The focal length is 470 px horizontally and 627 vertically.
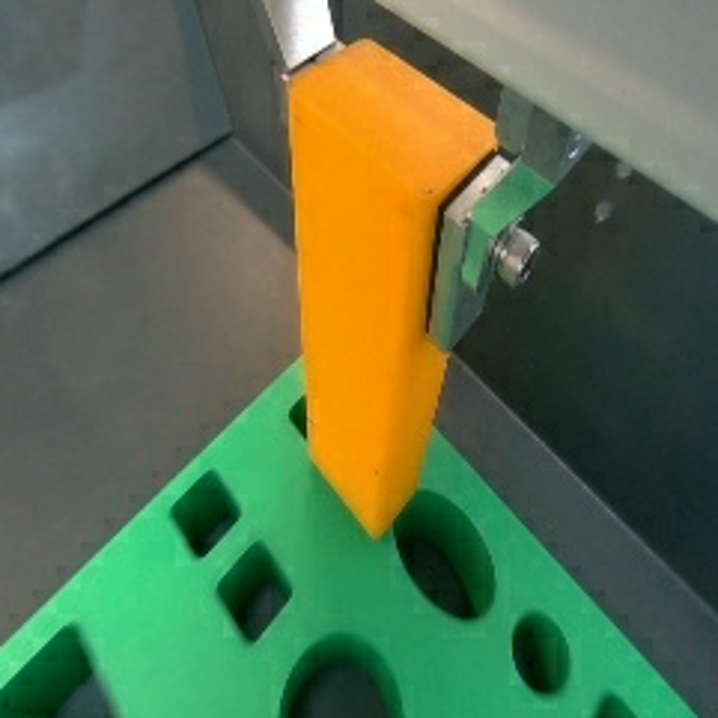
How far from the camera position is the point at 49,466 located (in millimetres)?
285

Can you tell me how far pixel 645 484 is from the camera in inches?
10.78

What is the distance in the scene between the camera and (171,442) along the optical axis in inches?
11.68

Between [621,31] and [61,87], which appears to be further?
[61,87]

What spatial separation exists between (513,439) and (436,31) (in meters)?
0.258

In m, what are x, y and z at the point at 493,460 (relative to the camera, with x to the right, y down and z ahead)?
(0.087, 0.049, 0.303)

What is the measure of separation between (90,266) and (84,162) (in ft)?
0.234

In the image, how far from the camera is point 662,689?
0.664 ft

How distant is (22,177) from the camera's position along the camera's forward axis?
1.165 feet

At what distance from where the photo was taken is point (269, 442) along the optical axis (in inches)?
9.72

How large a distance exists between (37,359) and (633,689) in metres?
0.378

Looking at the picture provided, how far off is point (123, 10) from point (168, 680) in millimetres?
400

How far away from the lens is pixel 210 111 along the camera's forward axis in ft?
1.419

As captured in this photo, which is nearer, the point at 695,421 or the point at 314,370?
the point at 314,370

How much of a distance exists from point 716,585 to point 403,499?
0.193 m

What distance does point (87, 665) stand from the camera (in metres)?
0.227

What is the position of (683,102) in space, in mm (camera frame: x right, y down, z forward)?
(45, -27, 64)

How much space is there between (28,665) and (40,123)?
31.0 centimetres

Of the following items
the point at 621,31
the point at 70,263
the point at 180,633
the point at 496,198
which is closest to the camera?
the point at 621,31

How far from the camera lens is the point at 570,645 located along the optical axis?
0.685 feet

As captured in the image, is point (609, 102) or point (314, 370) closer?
point (609, 102)

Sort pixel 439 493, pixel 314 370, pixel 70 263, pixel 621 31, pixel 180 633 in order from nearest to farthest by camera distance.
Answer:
pixel 621 31, pixel 314 370, pixel 180 633, pixel 439 493, pixel 70 263

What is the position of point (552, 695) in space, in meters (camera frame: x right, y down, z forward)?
(0.084, 0.110, 0.202)
